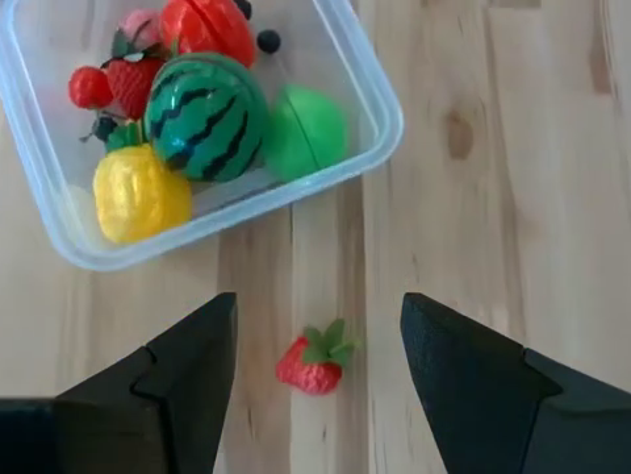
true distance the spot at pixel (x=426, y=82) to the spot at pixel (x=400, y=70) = 0.8in.
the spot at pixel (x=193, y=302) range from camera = 9.6in.
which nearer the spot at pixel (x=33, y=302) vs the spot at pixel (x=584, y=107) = The spot at pixel (x=33, y=302).
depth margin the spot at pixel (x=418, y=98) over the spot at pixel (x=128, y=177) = 3.0in.
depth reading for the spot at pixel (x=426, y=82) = 11.4in.
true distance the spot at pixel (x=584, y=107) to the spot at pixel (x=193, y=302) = 11.4in.
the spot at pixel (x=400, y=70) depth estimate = 11.4in.
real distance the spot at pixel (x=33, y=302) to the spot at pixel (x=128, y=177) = 3.8in.
